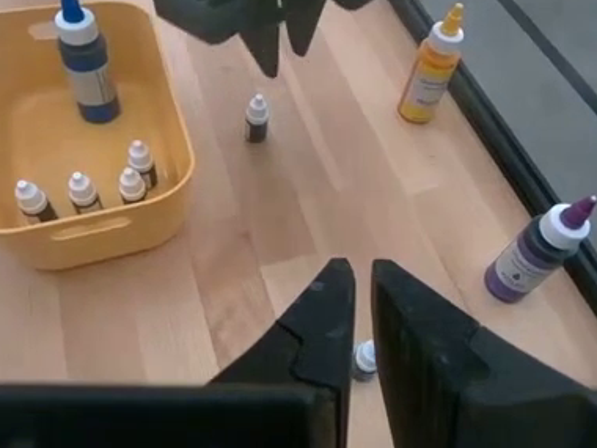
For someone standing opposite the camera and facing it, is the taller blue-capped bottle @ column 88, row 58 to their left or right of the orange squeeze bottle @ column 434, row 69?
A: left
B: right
B
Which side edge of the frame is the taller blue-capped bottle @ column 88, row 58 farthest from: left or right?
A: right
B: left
A
